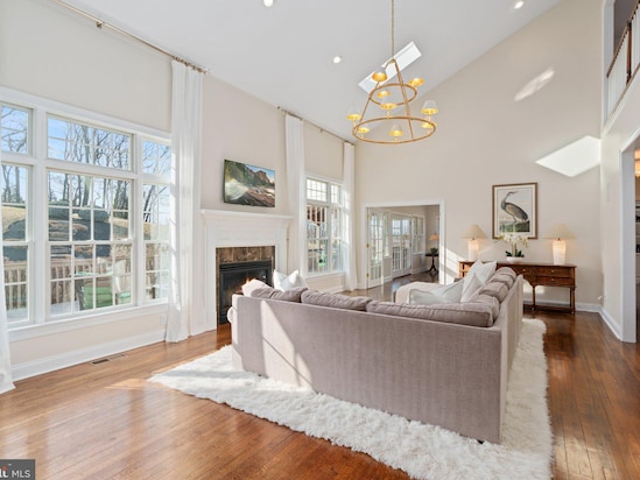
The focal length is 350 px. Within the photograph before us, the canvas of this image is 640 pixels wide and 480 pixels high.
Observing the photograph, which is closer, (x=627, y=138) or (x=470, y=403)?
(x=470, y=403)

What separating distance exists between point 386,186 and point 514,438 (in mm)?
6204

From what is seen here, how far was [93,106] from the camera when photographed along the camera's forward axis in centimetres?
373

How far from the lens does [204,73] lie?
481cm

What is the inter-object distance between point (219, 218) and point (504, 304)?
3.78 meters

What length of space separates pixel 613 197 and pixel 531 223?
5.47 feet

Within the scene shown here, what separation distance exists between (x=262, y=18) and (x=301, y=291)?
351 centimetres

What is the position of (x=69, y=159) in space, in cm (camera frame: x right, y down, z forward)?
(-258, -84, 366)

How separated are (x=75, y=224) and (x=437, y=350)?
3.76 m

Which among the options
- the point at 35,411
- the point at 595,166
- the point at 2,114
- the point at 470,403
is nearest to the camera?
the point at 470,403

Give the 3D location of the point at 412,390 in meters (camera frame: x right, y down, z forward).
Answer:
(0.63, 1.03, 2.38)

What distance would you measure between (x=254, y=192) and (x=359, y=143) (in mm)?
3521

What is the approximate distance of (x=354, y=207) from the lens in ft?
27.1

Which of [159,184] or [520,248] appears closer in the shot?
[159,184]

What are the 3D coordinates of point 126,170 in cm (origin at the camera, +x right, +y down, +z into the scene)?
(-226, -81, 412)

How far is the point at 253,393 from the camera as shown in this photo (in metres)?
2.87

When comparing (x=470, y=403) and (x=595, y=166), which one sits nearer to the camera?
(x=470, y=403)

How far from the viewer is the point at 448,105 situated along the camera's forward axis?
7.08 metres

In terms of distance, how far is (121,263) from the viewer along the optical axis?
164 inches

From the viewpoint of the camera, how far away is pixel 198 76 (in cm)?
467

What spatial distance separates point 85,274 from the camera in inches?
151

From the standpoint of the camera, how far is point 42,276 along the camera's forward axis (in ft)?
11.3

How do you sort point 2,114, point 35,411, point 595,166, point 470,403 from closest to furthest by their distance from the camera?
point 470,403 < point 35,411 < point 2,114 < point 595,166
